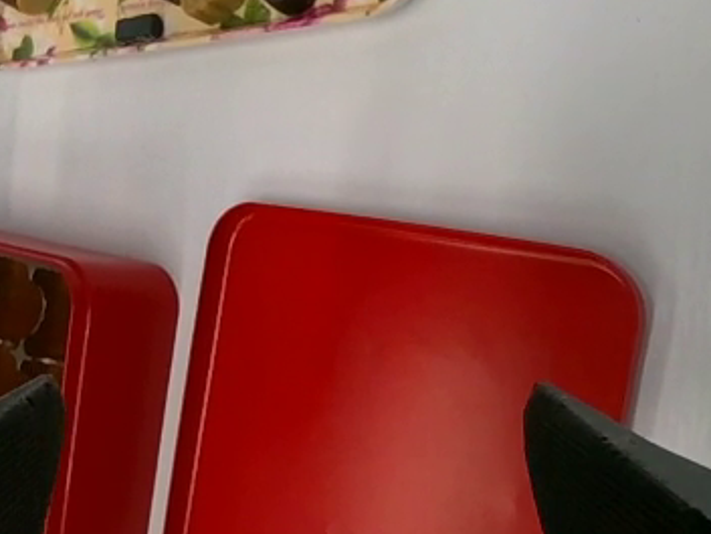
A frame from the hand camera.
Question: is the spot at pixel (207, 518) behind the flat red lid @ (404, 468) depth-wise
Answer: yes

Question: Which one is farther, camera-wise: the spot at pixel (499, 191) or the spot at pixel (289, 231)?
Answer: the spot at pixel (289, 231)

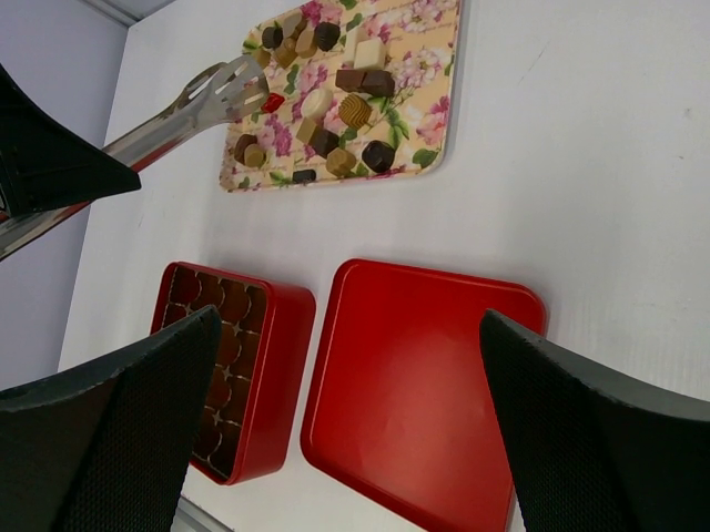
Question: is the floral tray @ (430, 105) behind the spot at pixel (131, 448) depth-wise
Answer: yes

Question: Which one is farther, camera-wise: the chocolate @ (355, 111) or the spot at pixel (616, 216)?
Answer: the chocolate @ (355, 111)

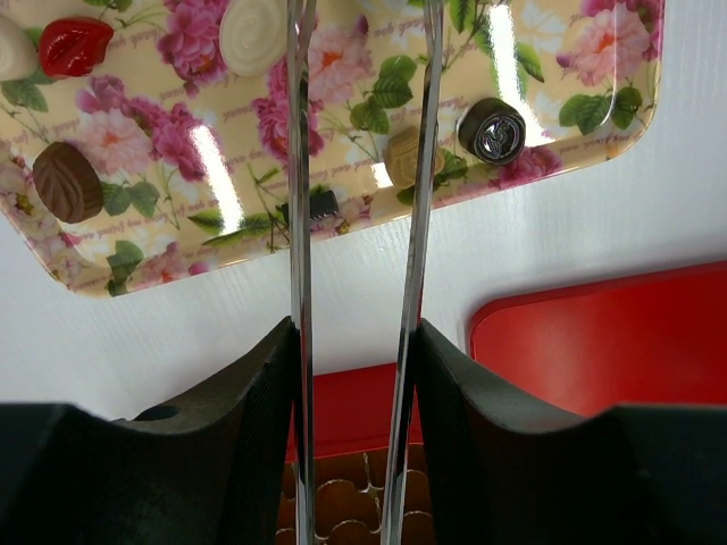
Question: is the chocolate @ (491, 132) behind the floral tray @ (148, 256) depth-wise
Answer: no

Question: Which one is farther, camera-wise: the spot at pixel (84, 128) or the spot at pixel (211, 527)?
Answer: the spot at pixel (84, 128)

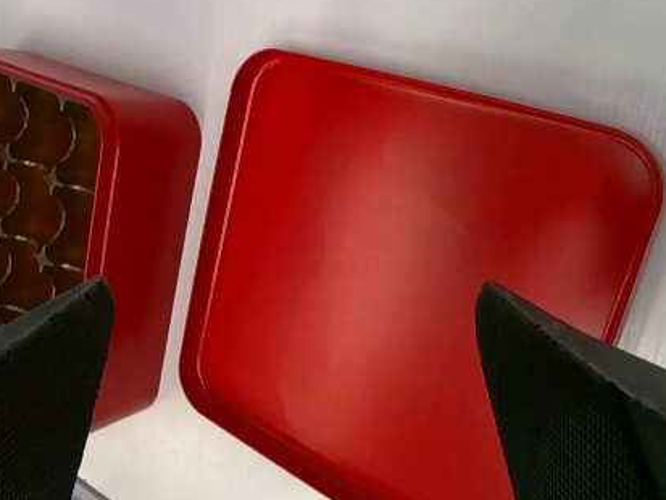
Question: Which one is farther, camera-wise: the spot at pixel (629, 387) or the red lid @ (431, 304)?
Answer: the red lid @ (431, 304)

